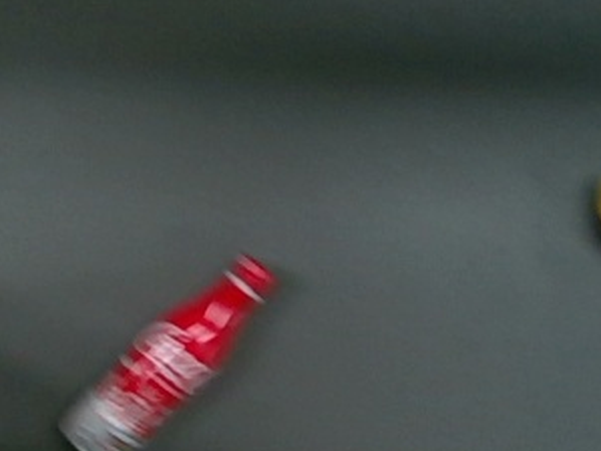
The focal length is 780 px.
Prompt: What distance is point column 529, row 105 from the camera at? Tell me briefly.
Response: Roughly 23.8 in.

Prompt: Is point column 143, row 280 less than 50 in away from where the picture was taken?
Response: Yes

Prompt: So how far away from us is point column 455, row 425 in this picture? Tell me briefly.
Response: It's 23.3 in away.

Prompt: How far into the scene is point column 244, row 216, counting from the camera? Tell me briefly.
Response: 23.4 in, roughly.

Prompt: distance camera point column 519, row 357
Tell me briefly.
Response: Its depth is about 23.5 in.

